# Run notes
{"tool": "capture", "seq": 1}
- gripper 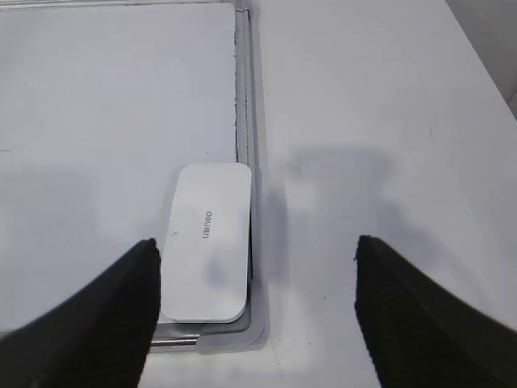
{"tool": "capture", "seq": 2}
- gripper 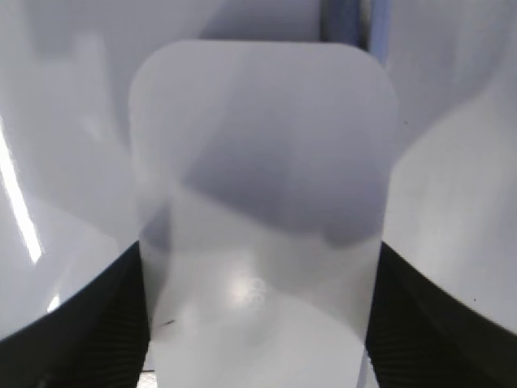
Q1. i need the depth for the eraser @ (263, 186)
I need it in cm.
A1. 9.5 cm.

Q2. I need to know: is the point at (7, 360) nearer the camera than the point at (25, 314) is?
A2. Yep.

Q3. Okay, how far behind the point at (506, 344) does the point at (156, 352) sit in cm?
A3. 4.8 cm.

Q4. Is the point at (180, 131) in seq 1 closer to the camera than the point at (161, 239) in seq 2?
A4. Nope.

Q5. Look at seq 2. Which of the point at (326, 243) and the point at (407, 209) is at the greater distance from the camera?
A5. The point at (407, 209).

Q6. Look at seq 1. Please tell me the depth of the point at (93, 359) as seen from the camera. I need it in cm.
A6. 7.6 cm.

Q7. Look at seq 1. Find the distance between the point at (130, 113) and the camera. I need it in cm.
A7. 41.4 cm.

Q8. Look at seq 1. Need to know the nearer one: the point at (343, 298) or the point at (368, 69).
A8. The point at (343, 298).

